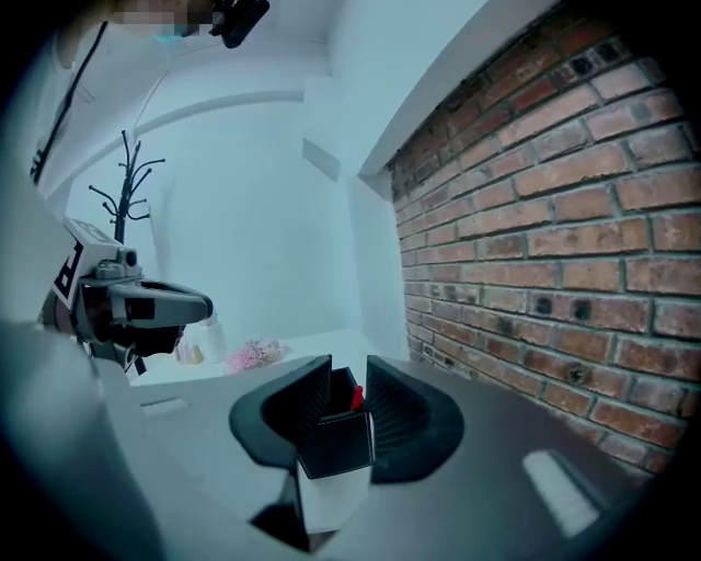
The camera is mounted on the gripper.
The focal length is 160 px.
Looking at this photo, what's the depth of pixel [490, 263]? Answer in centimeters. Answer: 31 cm
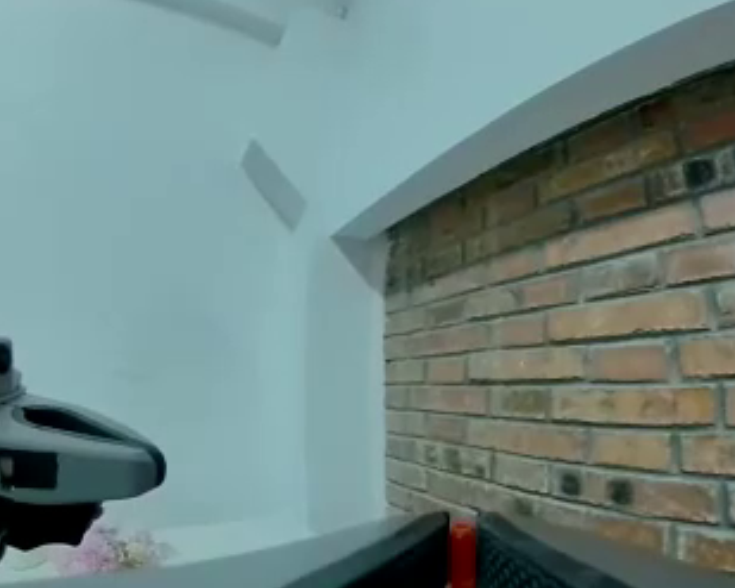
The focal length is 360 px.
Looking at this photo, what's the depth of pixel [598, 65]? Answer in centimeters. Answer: 32 cm
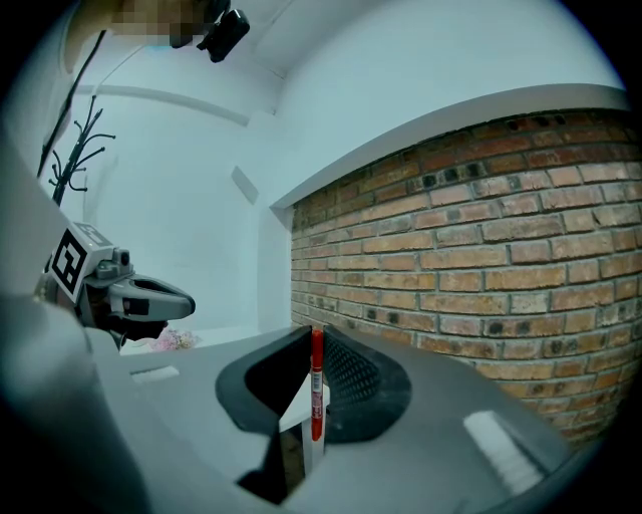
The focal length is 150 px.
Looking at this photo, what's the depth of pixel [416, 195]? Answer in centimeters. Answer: 39 cm
